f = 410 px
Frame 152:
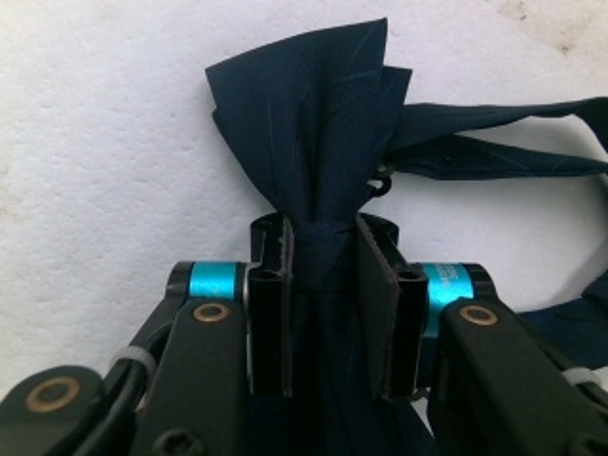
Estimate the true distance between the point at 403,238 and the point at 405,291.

About 0.048 m

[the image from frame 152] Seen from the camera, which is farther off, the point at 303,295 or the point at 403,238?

The point at 403,238

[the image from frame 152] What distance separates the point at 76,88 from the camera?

About 0.119 m

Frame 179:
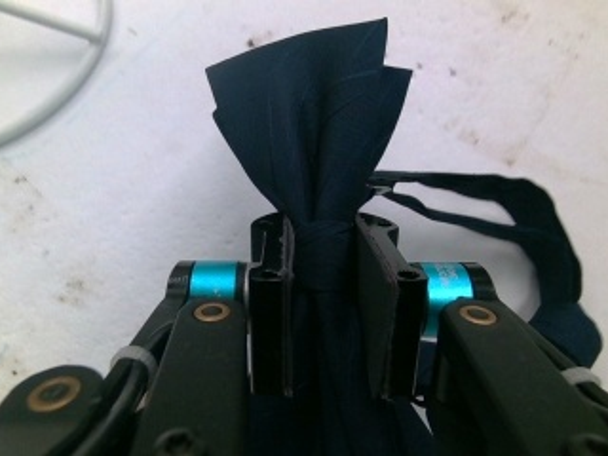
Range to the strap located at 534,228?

About 0.158 m

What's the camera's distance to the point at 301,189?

About 0.088 m

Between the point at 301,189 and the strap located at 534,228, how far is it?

About 0.112 m

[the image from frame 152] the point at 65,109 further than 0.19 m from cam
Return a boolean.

False

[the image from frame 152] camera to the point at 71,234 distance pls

About 0.114 m

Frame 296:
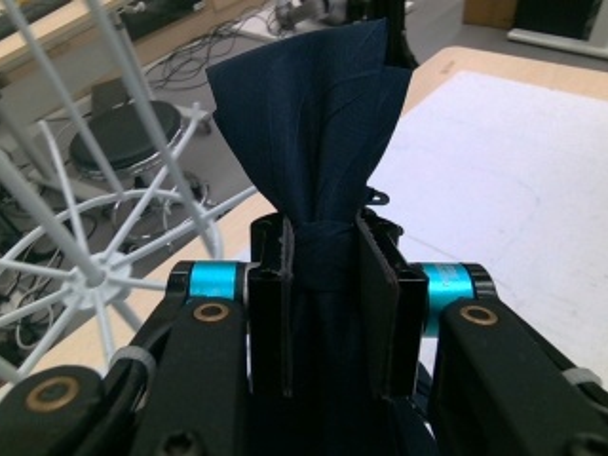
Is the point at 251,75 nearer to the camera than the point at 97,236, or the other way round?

The point at 251,75

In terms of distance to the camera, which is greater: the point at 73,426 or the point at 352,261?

The point at 352,261

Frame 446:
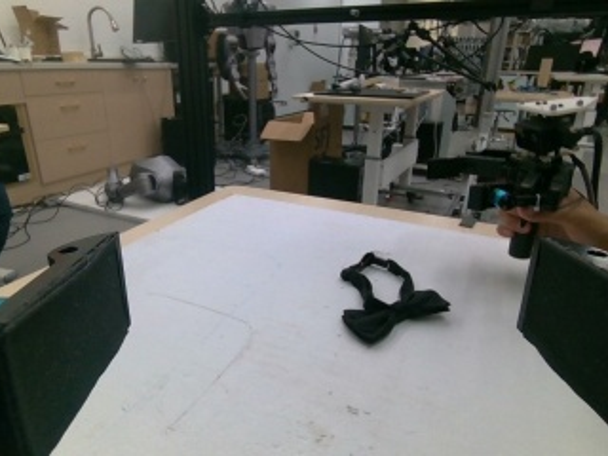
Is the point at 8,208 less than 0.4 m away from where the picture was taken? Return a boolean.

True

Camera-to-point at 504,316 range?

About 0.401 m

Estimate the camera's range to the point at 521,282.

About 0.467 m

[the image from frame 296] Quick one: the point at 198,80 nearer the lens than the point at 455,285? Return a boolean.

False

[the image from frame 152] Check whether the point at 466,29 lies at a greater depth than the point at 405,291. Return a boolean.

True

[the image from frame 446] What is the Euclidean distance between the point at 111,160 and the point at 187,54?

About 2.002 m

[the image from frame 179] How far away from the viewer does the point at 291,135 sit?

About 0.089 m

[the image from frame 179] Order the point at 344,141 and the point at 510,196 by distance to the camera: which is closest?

The point at 344,141

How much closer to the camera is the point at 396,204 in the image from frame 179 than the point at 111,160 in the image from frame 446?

2.909 m

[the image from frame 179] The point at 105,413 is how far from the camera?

About 0.055 m

